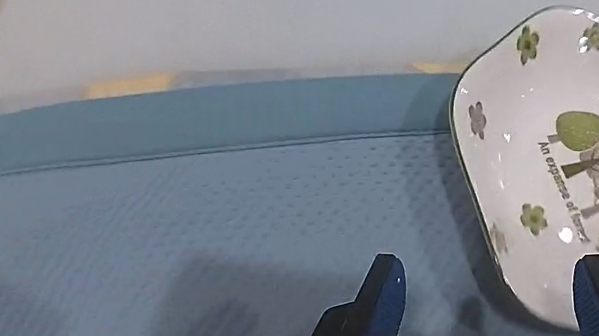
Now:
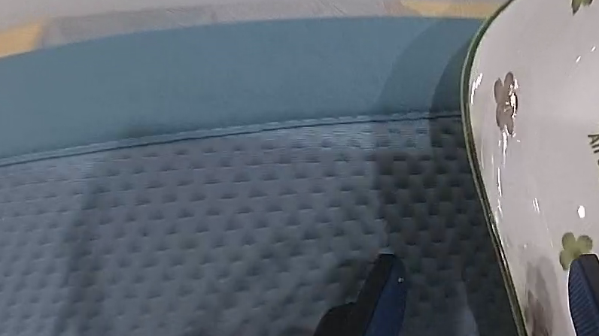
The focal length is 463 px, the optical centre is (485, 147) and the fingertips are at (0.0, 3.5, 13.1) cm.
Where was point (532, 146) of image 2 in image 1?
[497, 147]
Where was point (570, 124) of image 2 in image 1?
[524, 135]
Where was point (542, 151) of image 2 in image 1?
[505, 152]
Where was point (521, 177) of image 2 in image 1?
[490, 165]
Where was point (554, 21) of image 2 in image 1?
[508, 70]
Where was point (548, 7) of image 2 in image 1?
[503, 62]
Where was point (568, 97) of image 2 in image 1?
[522, 118]
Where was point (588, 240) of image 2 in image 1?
[541, 209]
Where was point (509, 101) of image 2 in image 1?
[479, 118]
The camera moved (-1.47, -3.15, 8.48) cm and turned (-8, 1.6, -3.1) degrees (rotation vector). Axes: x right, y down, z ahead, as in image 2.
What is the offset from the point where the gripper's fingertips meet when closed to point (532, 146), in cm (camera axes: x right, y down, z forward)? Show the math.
Match in image 1: (497, 147)
Lens distortion: small
With the camera's turn undone = (497, 147) rotated by (8, -1.6, 3.1) degrees = (486, 82)
Parallax in y = 82 - 146 = -64 px
Pixels from centre = 82 - 147 = -65 px
Depth = (focal length * move down - pixels from centre * move ahead) / parallax = (463 * (-3.15) - (-65) * 8.48) / (-64) = (-1458.45 - (-551.2)) / (-64) = -907.25 / (-64) = 14.2 cm
Right of the camera = (x - centre x) * depth / focal length = (532 - 485) * 14.2 / 463 = 1.4 cm
Down from the camera = (y - centre y) * depth / focal length = (146 - 147) * 14.2 / 463 = 0.0 cm
Offset = (right, down, depth) - fingertips = (1.4, 0.0, 14.2) - (0.0, 3.5, 13.1) = (1.4, -3.5, 1.1) cm
Between the fingers? no
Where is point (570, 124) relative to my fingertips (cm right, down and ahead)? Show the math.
Match in image 1: (524, 135)
Lens distortion: small
With the camera's turn undone = (524, 135) rotated by (8, -1.6, 3.1) degrees = (514, 72)
Parallax in x = 514 - 570 = -56 px
Pixels from centre = 514 - 485 = 29 px
Depth = (focal length * move right - pixels from centre * move ahead) / parallax = (463 * (-1.47) - 29 * 8.48) / (-56) = (-680.61 - 245.92) / (-56) = -926.53 / (-56) = 16.5 cm
Right of the camera = (x - centre x) * depth / focal length = (570 - 485) * 16.5 / 463 = 3.0 cm
Down from the camera = (y - centre y) * depth / focal length = (124 - 147) * 16.5 / 463 = -0.8 cm
Offset = (right, down, depth) - fingertips = (3.0, -0.8, 16.5) - (0.0, 3.5, 13.1) = (3.0, -4.3, 3.4) cm
Between the fingers? no
